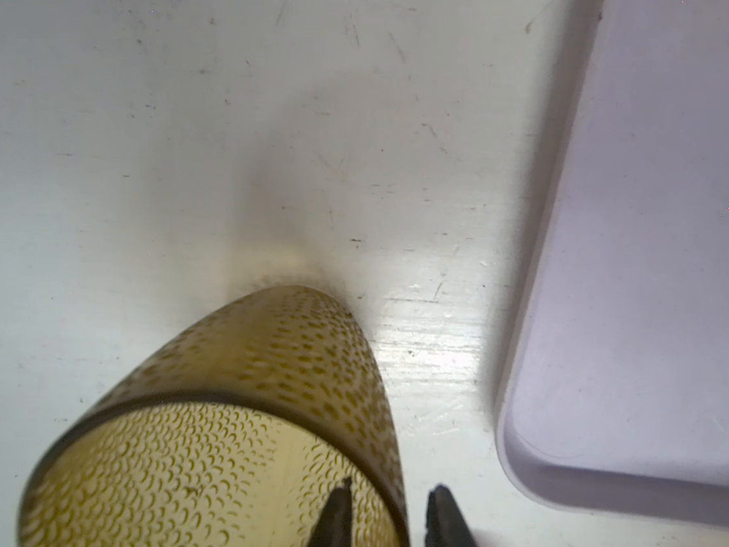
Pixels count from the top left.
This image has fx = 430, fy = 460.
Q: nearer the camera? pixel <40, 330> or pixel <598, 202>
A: pixel <598, 202>
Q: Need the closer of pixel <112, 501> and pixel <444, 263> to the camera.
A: pixel <112, 501>
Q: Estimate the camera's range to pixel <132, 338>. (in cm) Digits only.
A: 15.8
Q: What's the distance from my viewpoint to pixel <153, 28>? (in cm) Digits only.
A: 12.5
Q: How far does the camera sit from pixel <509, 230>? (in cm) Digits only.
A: 13.7
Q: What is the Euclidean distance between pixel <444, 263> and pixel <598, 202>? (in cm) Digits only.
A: 5.0
